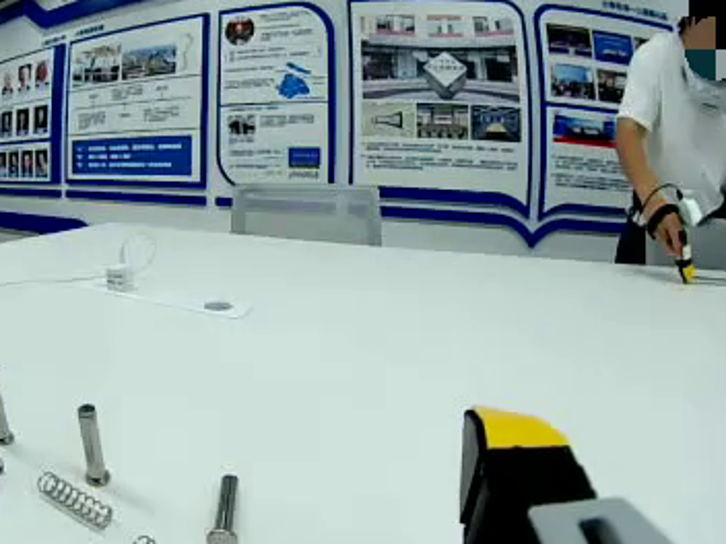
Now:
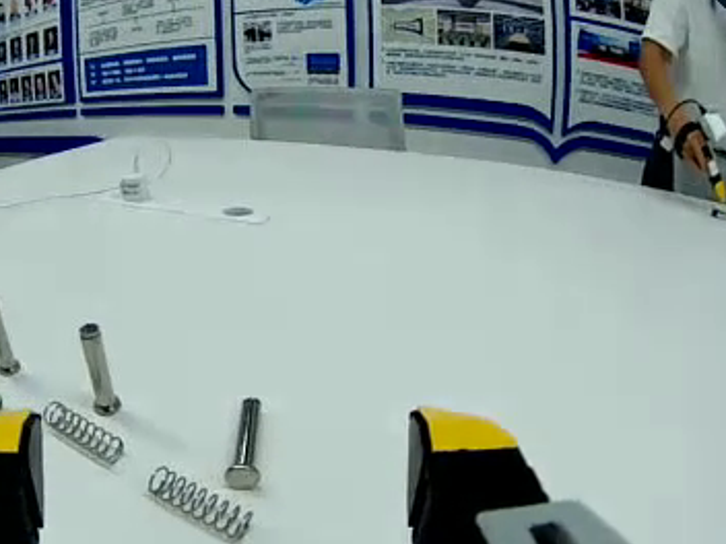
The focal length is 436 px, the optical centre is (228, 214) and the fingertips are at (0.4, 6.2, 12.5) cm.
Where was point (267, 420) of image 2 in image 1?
[244, 495]
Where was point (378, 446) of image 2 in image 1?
[347, 518]
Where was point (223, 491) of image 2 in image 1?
out of view
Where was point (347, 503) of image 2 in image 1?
out of view
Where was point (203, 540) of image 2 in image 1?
out of view
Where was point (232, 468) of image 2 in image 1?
[212, 532]
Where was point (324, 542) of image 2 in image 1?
out of view
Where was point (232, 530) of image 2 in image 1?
out of view
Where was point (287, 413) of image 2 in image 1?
[263, 489]
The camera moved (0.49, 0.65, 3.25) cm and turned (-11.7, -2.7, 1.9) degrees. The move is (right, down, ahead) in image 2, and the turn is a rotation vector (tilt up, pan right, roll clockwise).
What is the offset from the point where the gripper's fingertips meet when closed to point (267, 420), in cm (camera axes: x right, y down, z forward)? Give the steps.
In image 1: (244, 495)
Lens distortion: too large to triangulate
Depth: about 22.7 cm
Right of the camera: about 2.2 cm
Down from the camera: about 11.7 cm
From the fingertips = (right, down, depth) - fingertips = (2.2, 11.7, 22.7) - (0.4, 6.2, 12.5) = (1.8, 5.5, 10.2) cm
Would the fingertips close on that exact spot? no
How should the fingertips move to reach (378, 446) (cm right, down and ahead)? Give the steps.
In image 1: (347, 518)
Lens distortion: too large to triangulate
Depth: about 19.9 cm
Right of the camera: about 8.0 cm
Down from the camera: about 12.4 cm
From the fingertips = (right, down, depth) - fingertips = (8.0, 12.4, 19.9) - (0.4, 6.2, 12.5) = (7.6, 6.2, 7.4) cm
Would the fingertips close on that exact spot? no
